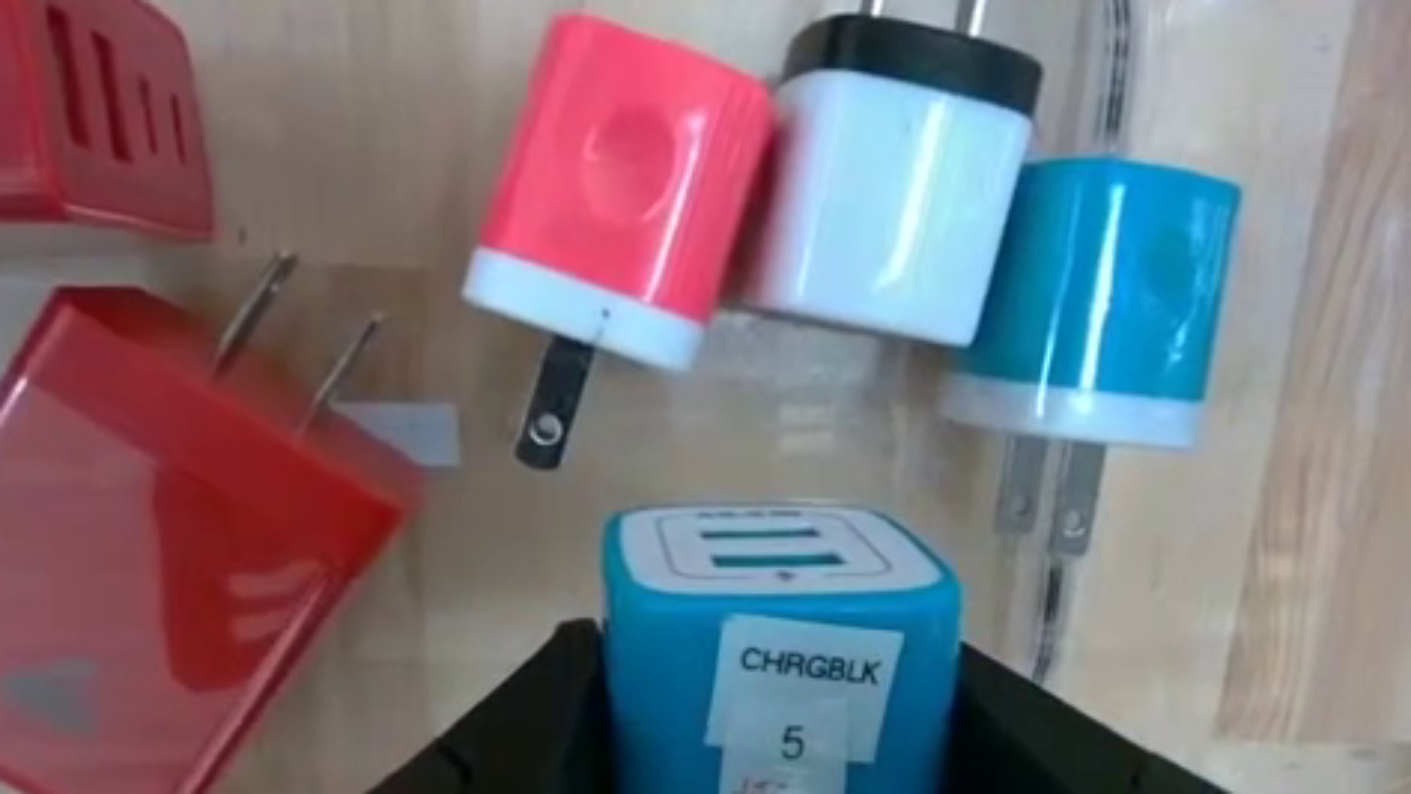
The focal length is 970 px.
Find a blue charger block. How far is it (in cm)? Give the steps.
Pixel: (780, 604)
Opposite edges: (616, 746), (944, 746)
Size in pixels = 944 − 616 = 328 px
Physical size ≈ 2.9 cm
Distance = focal length × physical size / size in pixels = 970 × 2.9 / 328 = 8.6 cm
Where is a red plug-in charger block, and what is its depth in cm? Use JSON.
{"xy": [156, 523], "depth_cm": 11.2}
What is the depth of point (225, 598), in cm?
11.5
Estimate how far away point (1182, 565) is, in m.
0.165
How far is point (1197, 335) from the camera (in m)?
0.120
